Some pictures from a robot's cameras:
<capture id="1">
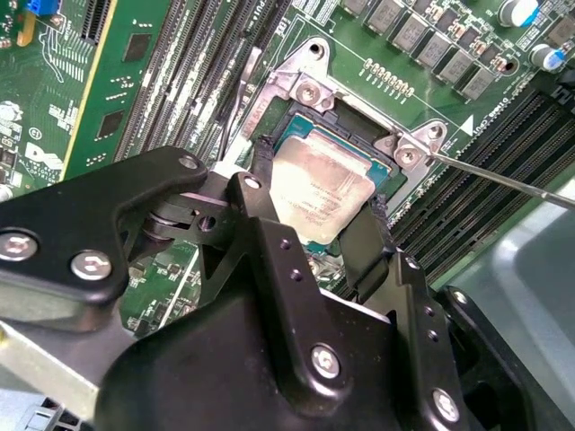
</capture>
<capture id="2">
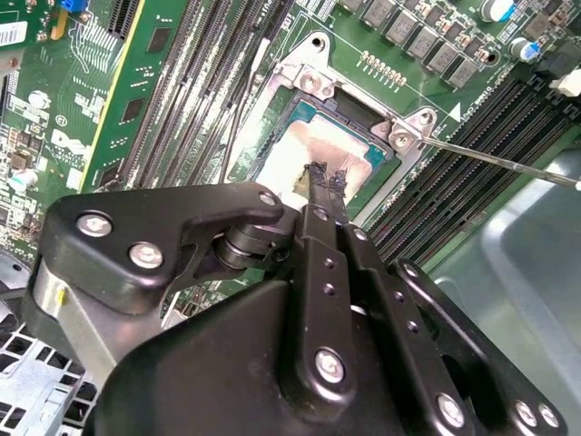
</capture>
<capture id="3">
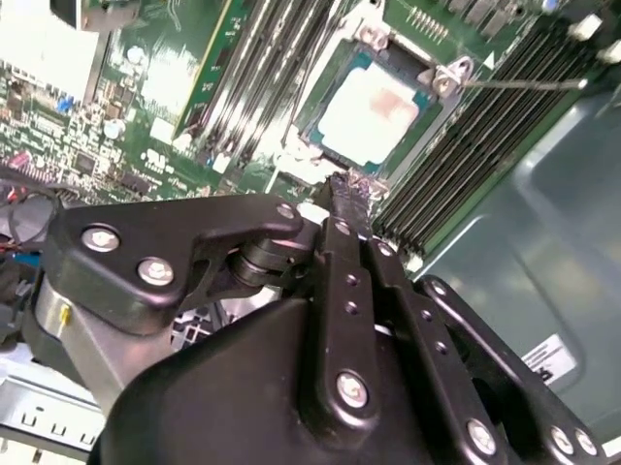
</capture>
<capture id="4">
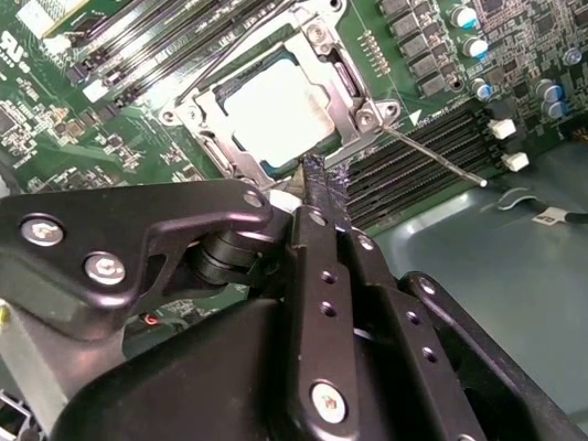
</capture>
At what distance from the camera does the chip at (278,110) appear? Depth: 20.5 cm.
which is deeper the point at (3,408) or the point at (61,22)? Looks like the point at (3,408).
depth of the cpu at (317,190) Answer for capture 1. Looks like 14.3 cm.
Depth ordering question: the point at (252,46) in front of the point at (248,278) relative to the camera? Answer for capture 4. no
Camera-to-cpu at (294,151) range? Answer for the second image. 15.8 cm, roughly.
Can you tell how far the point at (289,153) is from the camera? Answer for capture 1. Roughly 13.6 cm.
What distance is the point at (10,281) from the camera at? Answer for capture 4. That's 6.6 cm.
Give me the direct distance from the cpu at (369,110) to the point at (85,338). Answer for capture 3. About 17.3 cm, straight-line.
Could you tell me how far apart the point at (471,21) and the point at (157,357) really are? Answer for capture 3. Around 19.7 cm.
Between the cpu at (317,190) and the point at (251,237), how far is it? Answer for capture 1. Looks like 6.3 cm.
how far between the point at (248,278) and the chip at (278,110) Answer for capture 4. About 11.5 cm.
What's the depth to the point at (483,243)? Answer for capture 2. It's 18.1 cm away.
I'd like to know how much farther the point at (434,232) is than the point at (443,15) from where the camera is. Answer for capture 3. 6.5 cm farther.
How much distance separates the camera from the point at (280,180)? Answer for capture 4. Close to 22.8 cm.
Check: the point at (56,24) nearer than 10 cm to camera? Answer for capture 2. no
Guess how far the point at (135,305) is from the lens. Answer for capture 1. Somewhere near 20.3 cm.
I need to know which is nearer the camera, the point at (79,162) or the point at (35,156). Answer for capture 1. It looks like the point at (79,162) is nearer.
